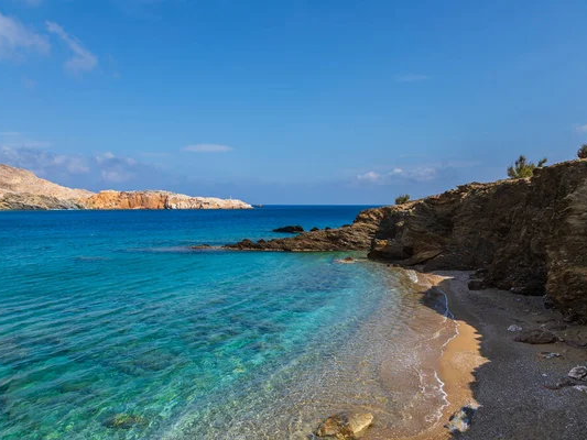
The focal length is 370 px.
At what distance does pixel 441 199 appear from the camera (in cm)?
3563

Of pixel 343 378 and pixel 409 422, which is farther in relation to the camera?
pixel 343 378

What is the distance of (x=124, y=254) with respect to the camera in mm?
37889

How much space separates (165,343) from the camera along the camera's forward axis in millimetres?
12728

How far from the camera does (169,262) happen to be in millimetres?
32823

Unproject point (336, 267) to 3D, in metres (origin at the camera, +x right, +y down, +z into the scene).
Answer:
(3.55, 4.00, 31.25)

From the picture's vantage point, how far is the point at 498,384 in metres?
9.48

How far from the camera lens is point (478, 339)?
13.2 meters

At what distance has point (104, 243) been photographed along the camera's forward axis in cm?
4884

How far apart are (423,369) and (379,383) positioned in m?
1.72

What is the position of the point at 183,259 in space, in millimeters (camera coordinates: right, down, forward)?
(-10463, 3726, 35126)

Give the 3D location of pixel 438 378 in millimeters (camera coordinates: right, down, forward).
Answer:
(3888, 4273, 10170)

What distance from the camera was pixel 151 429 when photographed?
25.9 ft

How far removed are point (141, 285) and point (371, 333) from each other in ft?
48.6

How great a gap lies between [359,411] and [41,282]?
22.4m

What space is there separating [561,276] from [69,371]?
16155 millimetres

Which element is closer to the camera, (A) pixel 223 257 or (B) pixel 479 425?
(B) pixel 479 425

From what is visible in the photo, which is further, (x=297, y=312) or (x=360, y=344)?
(x=297, y=312)

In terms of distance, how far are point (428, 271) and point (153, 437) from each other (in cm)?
2491

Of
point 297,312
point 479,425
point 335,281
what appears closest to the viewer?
point 479,425

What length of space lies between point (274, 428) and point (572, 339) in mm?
9885

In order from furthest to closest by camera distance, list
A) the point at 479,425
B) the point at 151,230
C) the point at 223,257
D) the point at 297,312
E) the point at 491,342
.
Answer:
the point at 151,230, the point at 223,257, the point at 297,312, the point at 491,342, the point at 479,425

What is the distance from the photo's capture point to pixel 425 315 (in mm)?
16693
